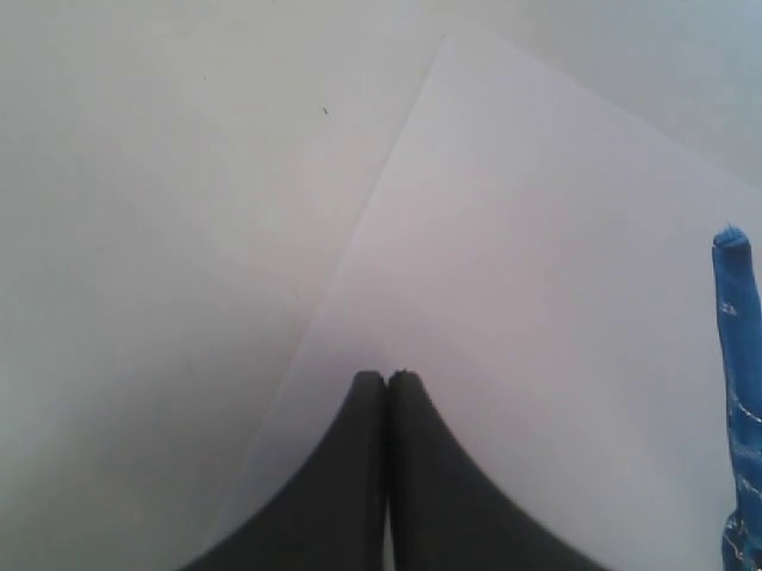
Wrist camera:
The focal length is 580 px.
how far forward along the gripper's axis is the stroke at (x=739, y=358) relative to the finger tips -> 5.1 centimeters
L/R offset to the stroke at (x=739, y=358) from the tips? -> right: 10.4 centimeters
